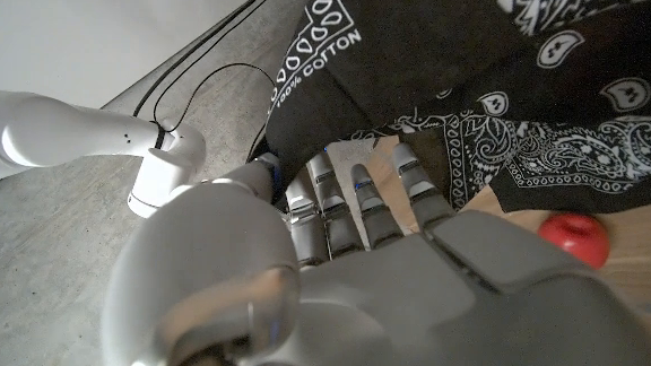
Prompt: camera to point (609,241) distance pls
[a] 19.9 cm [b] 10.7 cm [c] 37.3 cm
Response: c

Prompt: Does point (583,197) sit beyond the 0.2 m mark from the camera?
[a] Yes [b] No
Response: a

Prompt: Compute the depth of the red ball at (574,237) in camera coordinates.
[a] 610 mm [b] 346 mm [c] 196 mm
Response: b

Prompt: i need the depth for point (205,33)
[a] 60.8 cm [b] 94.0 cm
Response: b

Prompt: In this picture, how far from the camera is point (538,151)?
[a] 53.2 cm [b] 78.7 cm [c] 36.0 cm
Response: c

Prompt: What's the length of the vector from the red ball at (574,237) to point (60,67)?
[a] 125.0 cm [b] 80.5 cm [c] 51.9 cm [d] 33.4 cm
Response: a

